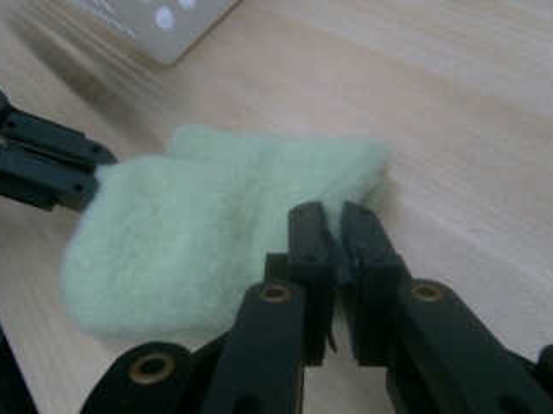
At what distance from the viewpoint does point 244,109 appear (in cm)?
16.8

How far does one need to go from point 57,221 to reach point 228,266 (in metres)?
0.119

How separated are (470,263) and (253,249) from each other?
0.210ft

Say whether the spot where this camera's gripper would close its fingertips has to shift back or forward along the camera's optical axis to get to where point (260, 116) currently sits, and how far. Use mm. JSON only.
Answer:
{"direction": "forward", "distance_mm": 51}

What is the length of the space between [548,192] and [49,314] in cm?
18.7

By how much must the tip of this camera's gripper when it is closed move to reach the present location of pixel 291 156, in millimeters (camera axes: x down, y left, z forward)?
(-22, 9, 6)

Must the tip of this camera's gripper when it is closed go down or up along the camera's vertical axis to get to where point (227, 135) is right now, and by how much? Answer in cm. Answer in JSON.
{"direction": "up", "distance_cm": 3.4}

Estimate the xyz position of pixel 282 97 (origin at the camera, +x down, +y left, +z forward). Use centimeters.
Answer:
(-4.8, -0.3, 16.3)

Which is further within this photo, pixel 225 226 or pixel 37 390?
pixel 37 390

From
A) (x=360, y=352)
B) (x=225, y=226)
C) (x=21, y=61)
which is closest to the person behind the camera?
(x=360, y=352)

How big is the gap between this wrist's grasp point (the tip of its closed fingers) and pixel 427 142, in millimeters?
52

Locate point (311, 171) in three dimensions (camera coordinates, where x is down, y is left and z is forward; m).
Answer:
(-0.010, -0.011, 0.110)

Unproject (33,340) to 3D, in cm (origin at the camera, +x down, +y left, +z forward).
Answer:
(5.3, 9.6, 15.3)

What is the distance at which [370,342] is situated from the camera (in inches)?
2.89

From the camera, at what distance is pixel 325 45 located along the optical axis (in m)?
0.168

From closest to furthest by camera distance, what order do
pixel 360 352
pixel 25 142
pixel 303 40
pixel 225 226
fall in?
pixel 360 352 → pixel 225 226 → pixel 25 142 → pixel 303 40

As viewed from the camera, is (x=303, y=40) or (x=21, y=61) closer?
(x=303, y=40)

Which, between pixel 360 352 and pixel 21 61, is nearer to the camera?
pixel 360 352

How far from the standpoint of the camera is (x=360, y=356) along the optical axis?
0.243 ft

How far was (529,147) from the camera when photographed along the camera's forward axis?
0.116 metres

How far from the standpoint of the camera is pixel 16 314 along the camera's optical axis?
0.162m

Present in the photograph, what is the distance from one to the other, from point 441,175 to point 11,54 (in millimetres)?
299

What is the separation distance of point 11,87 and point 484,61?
10.85 inches

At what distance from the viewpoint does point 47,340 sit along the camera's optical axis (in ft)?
0.494

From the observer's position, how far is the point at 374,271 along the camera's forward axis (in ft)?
0.235

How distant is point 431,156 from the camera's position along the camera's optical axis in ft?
0.417

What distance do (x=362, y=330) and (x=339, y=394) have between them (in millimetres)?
43
